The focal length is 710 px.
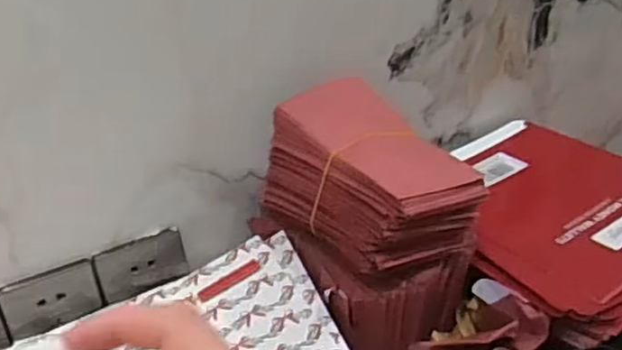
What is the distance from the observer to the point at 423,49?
74.8 cm

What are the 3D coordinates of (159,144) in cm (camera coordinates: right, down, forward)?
(-13.9, -2.7, 65.1)

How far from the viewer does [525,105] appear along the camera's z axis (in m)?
0.85

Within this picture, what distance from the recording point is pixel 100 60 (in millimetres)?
597

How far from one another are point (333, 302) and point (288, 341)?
47mm

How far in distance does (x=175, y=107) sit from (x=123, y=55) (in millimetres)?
68

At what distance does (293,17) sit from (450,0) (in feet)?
0.57

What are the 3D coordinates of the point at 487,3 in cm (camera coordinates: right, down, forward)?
(18.6, -18.1, 76.5)

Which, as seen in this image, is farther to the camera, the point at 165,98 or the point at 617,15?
the point at 617,15

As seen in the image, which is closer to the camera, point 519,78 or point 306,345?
point 306,345

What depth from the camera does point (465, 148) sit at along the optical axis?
788mm

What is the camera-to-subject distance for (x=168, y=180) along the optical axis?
2.163ft

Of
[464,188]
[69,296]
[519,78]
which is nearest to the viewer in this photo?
[464,188]

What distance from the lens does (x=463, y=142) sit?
2.654 ft

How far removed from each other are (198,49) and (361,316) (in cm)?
27.8

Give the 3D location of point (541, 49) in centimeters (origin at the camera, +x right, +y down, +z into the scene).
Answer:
(26.5, -14.5, 83.2)

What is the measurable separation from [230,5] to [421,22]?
0.678 feet

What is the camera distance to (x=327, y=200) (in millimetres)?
586

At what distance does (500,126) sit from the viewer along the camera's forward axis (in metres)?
0.84

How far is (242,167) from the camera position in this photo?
0.69 metres

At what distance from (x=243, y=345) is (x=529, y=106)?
1.575 ft

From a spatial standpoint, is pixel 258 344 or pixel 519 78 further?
pixel 519 78

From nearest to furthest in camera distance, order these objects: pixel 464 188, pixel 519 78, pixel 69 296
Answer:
1. pixel 464 188
2. pixel 69 296
3. pixel 519 78
